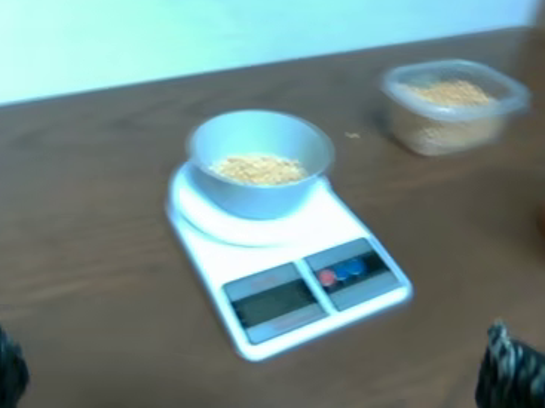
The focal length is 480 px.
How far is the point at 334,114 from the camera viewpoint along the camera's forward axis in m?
0.637

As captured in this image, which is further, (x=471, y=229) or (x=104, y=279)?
(x=471, y=229)

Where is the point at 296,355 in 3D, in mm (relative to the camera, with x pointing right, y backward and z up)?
(17, -351, -109)

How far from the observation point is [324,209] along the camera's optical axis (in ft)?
1.460

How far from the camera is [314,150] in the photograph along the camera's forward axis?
0.431 metres

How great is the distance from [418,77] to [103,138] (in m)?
0.389

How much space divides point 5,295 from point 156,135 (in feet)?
0.837

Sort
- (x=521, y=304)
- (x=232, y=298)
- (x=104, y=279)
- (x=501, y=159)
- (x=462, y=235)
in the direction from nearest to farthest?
(x=232, y=298) → (x=104, y=279) → (x=521, y=304) → (x=462, y=235) → (x=501, y=159)

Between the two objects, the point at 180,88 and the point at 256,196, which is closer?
the point at 256,196

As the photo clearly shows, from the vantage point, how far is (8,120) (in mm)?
553

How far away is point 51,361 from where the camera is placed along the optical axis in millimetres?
328

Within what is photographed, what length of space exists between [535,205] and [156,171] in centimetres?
40.6

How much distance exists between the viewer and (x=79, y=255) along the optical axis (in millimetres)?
403

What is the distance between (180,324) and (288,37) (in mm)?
525

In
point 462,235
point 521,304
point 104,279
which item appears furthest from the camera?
point 462,235

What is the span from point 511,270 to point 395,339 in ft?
0.480

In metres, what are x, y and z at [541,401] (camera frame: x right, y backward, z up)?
(0.043, -0.078, -0.031)

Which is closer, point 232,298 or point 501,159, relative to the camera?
point 232,298

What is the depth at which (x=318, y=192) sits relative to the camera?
0.441 metres

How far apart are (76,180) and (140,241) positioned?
0.114 meters

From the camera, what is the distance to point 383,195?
1.680ft

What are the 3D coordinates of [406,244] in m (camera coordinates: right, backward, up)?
(0.124, -0.455, -0.037)

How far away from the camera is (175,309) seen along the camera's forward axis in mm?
371
